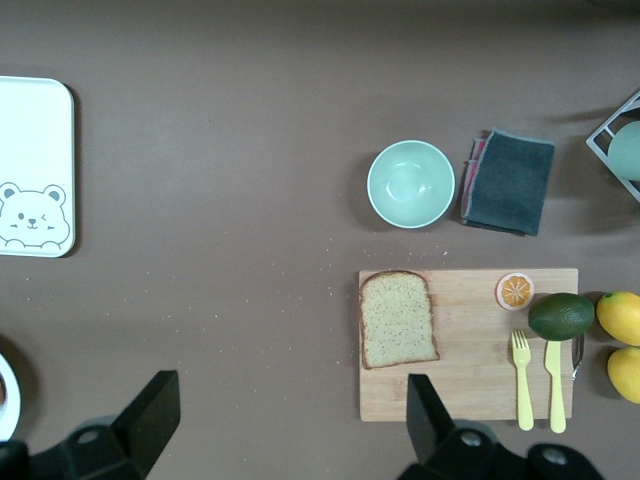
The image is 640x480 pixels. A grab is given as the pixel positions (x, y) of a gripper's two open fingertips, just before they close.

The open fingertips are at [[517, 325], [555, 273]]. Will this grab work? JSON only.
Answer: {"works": false, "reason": "slips"}

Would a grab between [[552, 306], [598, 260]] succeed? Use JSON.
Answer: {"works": false, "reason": "finger_hits_object"}

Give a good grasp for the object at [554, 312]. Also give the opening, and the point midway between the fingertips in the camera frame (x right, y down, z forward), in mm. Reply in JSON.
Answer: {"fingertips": [[539, 340], [578, 290]], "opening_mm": 90, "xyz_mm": [337, 106, 547]}

